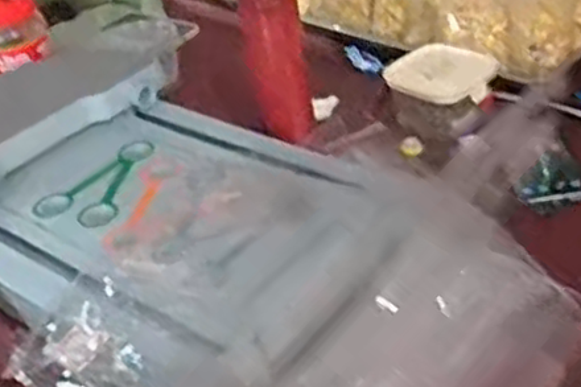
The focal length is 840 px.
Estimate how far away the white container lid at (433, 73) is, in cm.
97.5
